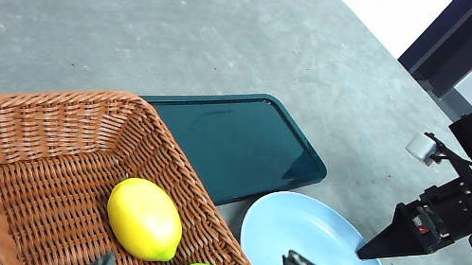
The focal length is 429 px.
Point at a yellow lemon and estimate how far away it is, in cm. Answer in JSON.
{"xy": [144, 220], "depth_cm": 34.9}
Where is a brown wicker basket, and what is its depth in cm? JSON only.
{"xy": [33, 132], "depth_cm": 39.2}
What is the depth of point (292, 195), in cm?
51.7
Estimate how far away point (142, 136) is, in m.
0.437
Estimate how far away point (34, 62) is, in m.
0.495
